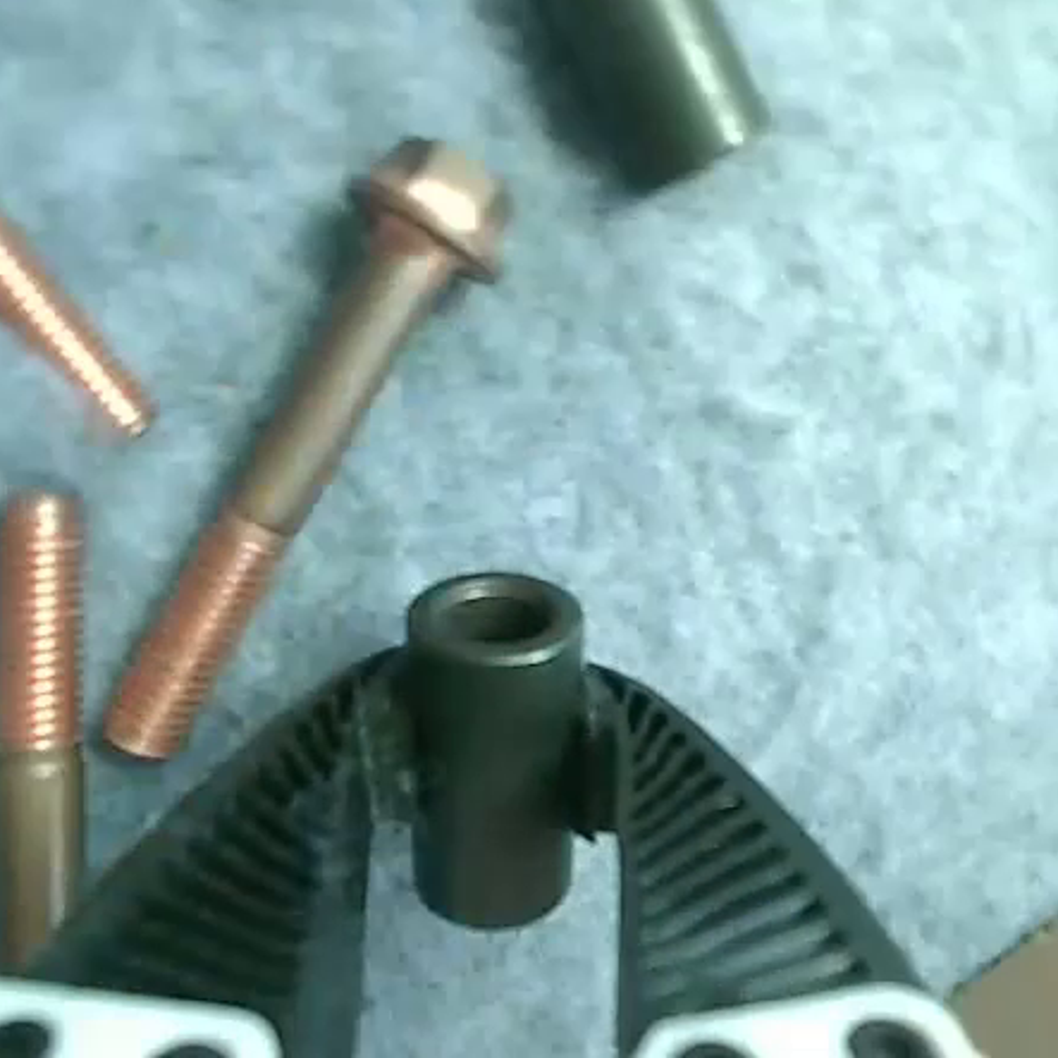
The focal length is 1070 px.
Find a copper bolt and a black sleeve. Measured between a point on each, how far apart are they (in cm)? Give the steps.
Copper bolt: pixel (321, 423), depth: about 12.0 cm
Black sleeve: pixel (495, 784), depth: about 10.9 cm
Gap across the image: about 4.2 cm
Depth gap = 12.0 - 10.9 = 1.1 cm
Distance = sqrt(gap across the image^2 + depth gap^2) = sqrt(4.2^2 + 1.1^2) = 4.3 cm
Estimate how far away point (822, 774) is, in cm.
14.7
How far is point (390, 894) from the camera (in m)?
0.134
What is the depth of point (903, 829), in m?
0.151
